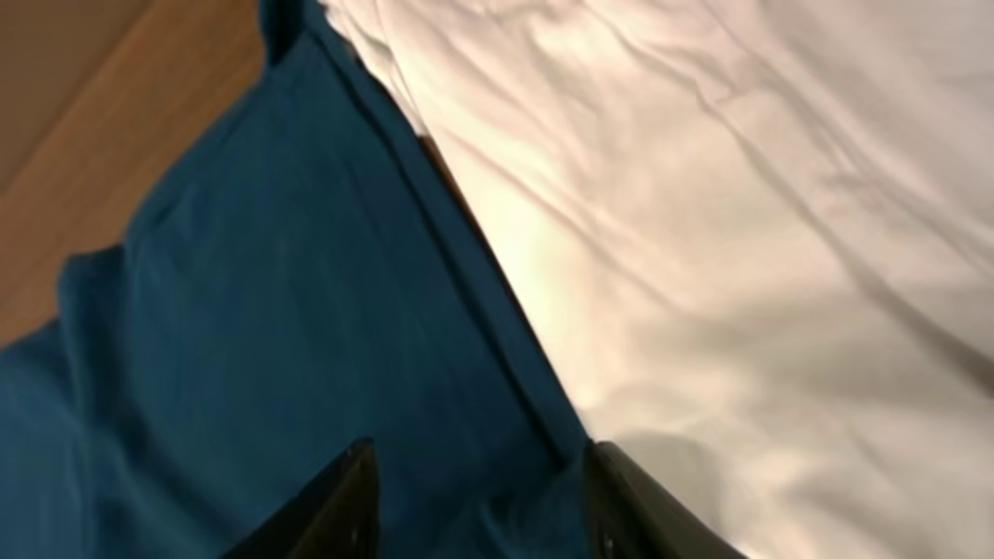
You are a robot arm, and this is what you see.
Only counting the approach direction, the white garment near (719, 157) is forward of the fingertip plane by 6.3cm.
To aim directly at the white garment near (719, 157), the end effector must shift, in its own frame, up.
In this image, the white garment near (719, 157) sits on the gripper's right.
